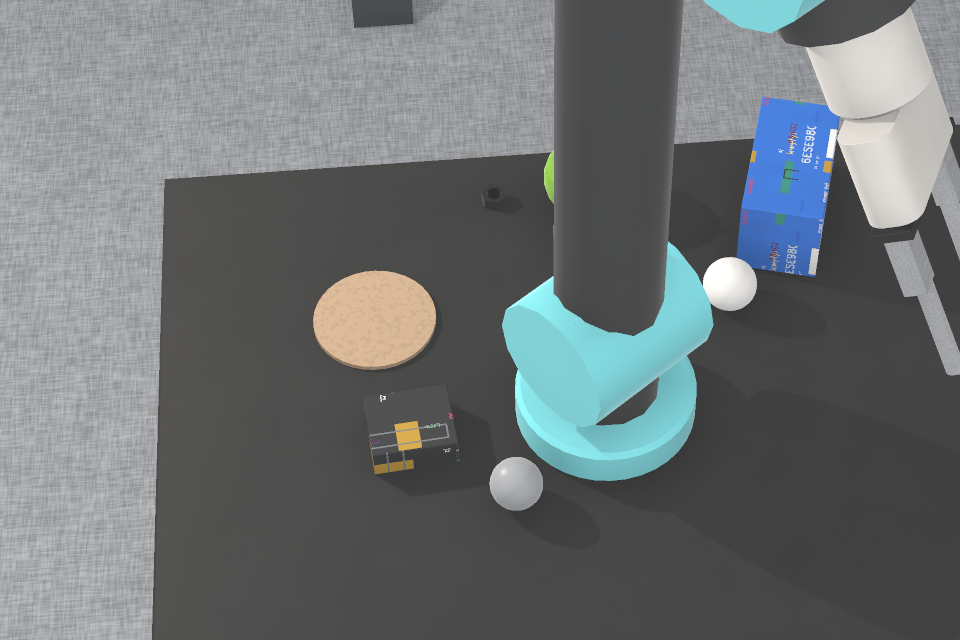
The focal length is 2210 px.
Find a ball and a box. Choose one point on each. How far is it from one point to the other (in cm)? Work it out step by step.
Ball: at (730, 283), depth ≈ 173.2 cm
Box: at (787, 186), depth ≈ 174.9 cm
Offset across the image ≈ 9.0 cm
Depth offset = 174.9 - 173.2 = 1.7 cm
Straight-line distance = √(offset across the image² + depth offset²) = √(9.0² + 1.7²) = 9.2 cm
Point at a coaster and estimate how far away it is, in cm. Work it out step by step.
Pixel: (374, 320)
Edges: (313, 320), (435, 320)
Apparent size = 435 - 313 = 122 px
Real size ≈ 9.8 cm
Distance = focal length × real size / apparent size = 2210 × 9.8 / 122 = 177.5 cm
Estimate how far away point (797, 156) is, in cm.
176.9
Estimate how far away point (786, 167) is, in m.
1.762
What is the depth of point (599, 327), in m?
1.563
